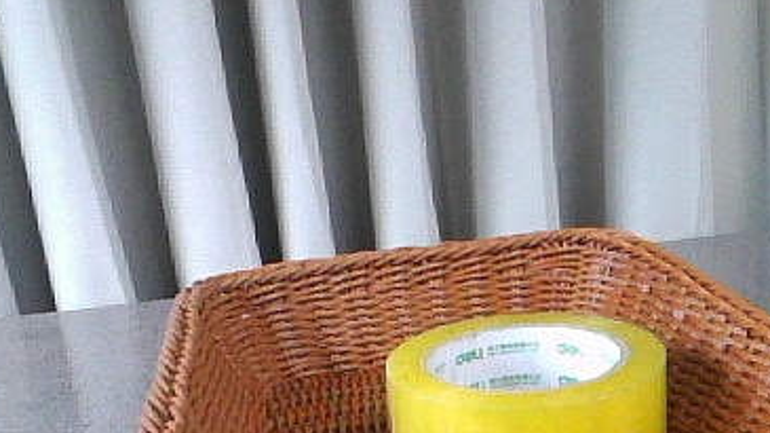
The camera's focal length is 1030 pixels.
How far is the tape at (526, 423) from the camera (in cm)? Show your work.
Physical span ≈ 10.2 cm
Opposite edges: (391, 423), (665, 423)
Apparent span = 665 - 391 = 274 px
Depth = focal length × physical span / apparent span = 1030 × 10.2 / 274 = 38.3 cm
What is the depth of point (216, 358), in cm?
47.0
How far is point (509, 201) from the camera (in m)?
0.78
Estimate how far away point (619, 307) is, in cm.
52.8
